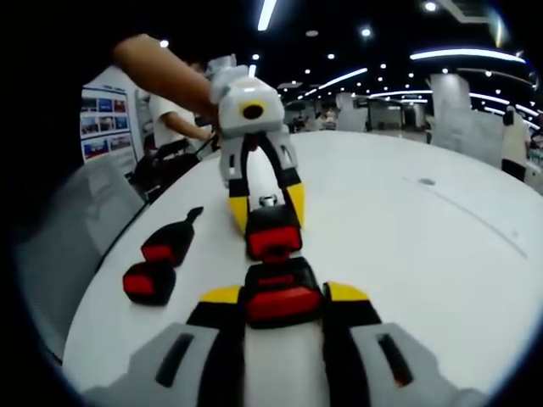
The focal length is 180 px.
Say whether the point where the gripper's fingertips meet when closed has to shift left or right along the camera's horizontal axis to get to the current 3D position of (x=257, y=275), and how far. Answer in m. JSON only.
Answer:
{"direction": "left", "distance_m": 0.018}

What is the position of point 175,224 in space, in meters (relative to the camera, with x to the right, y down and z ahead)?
(-0.138, 0.022, 0.210)

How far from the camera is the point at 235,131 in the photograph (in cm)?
18.8

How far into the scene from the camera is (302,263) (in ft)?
0.40

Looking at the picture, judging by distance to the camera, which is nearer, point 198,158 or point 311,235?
point 311,235

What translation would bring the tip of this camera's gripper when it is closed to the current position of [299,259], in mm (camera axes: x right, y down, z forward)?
(11, -23, 2)

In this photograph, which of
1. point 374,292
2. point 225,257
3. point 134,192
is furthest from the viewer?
point 134,192

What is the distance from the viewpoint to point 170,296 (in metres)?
0.13

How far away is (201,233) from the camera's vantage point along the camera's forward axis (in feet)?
0.76

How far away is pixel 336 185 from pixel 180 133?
1130 millimetres

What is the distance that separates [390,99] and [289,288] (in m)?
6.45

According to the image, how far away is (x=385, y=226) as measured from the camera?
179 mm

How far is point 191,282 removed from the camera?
148 millimetres

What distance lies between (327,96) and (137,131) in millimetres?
5898

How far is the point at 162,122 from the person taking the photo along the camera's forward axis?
0.95 meters

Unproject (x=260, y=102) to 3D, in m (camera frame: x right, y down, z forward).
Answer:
(-0.019, -0.111, 0.165)

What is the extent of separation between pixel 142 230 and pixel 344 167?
1.517 feet

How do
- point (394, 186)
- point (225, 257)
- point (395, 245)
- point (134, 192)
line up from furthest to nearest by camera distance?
1. point (134, 192)
2. point (394, 186)
3. point (225, 257)
4. point (395, 245)

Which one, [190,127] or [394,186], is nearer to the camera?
[394,186]

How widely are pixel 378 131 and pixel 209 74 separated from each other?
5.39m

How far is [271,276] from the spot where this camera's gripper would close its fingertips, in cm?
2.2

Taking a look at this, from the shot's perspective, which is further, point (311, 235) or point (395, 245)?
point (311, 235)

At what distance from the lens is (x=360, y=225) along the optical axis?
0.630 feet

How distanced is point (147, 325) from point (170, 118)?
1.24m

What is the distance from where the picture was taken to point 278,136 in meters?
0.21

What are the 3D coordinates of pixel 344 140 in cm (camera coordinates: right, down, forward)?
(34.3, -35.2, 84.9)

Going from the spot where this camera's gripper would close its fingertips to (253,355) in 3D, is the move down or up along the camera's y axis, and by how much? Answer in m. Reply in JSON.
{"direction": "down", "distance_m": 0.032}
